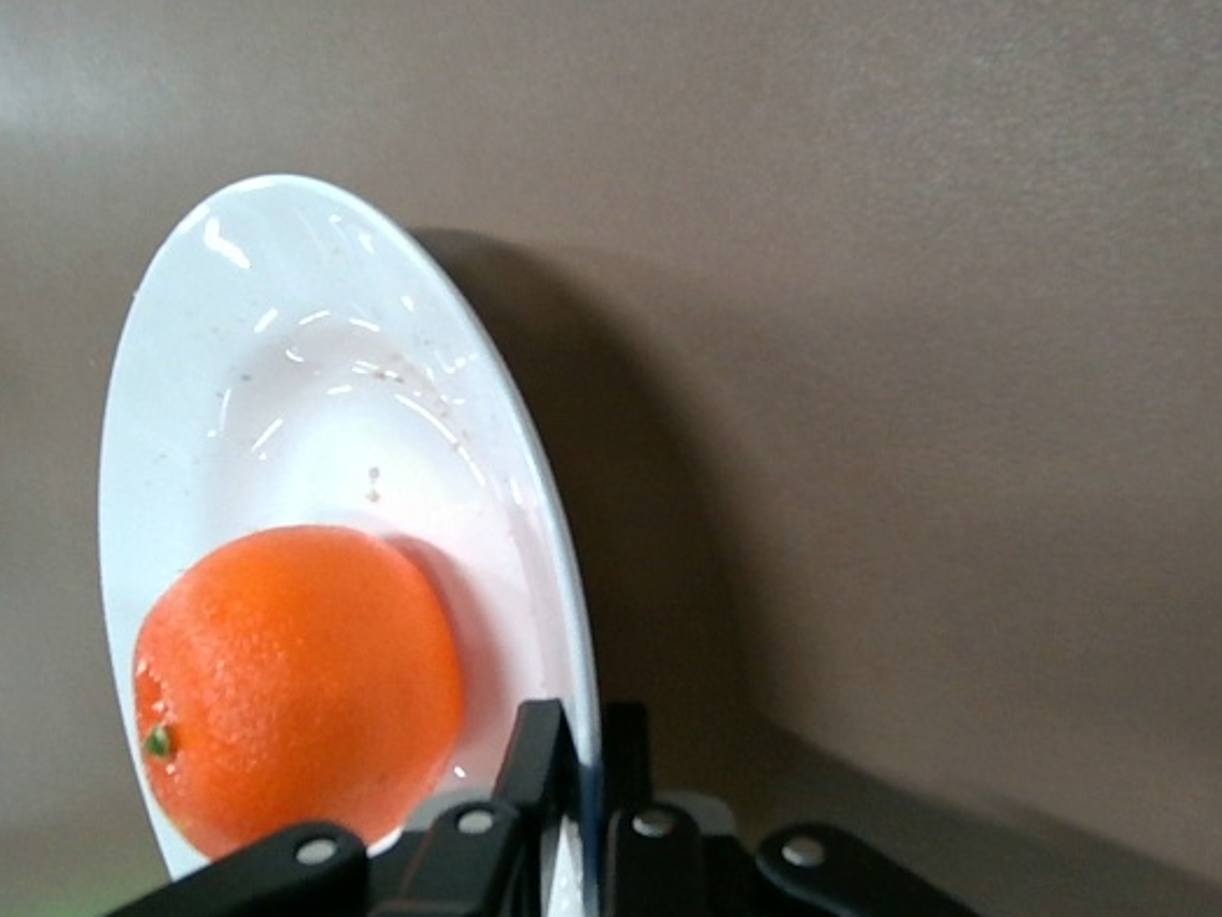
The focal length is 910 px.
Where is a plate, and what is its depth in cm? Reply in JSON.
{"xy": [308, 379], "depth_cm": 23.1}
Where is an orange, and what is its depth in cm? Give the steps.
Pixel: (299, 673)
Edge pixels: (136, 704), (459, 670)
Span in pixels = sqrt((459 - 136)^2 + (704 - 670)^2) = 325 px
Actual span: about 6.6 cm
Distance from the camera = focal length * actual span / span in pixels = 910 * 6.6 / 325 = 18.5 cm
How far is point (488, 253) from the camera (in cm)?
20.5
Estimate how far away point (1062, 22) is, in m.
0.126
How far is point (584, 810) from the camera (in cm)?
13.9
